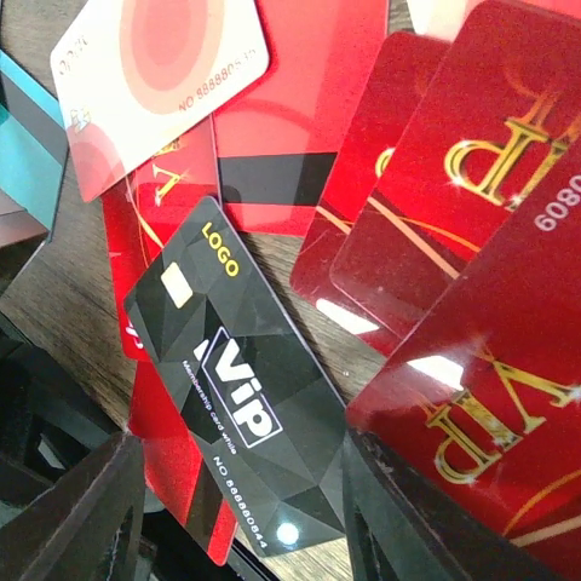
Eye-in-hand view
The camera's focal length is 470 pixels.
Operator: Reading this image like a line of Arabic text, which would you reach first, the dark card at x=252, y=392 or the red card at x=512, y=96?
Robot: the red card
Operator: If the red card at x=512, y=96 were turned to face the dark card at x=252, y=392, would it be facing to the right or left in the photo?
Robot: left
Operator: If this image were a map with north pointing up, which of the dark card at x=252, y=392 or the red card at x=512, y=96 would lie further north?
Robot: the red card
Operator: If the image is covered over from the bottom upward, is the dark card at x=252, y=392 hidden before the red card at x=512, y=96?
Robot: yes
